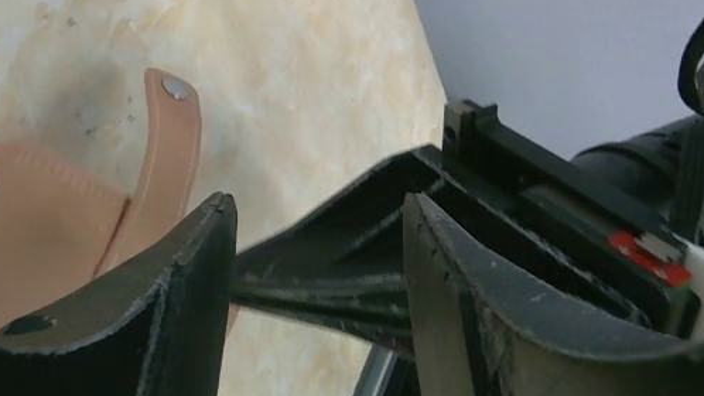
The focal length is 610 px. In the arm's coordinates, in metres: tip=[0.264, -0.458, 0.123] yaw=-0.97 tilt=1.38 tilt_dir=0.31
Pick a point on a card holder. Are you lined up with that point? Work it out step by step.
Card holder: pixel (44, 228)
Spot straight below the gripper: (52, 248)
Gap right in the picture ≈ -0.005 m
Gap up in the picture ≈ 0.006 m
Picture right, in the arm's axes = (cos(yaw), sin(yaw)) = (cos(-0.97), sin(-0.97)) = (0.565, -0.825)
Picture up, in the arm's axes = (-sin(yaw), cos(yaw)) = (0.825, 0.565)
Move = gap right * picture right + gap up * picture up = -0.005 * (0.565, -0.825) + 0.006 * (0.825, 0.565) = (0.002, 0.008) m
New position = tip + move = (0.264, -0.458) + (0.002, 0.008) = (0.266, -0.450) m
Distance to move = sqrt(0.002^2 + 0.008^2) = 0.008 m
Lined up (within 0.02 m)? 0.008 < 0.02, so yes
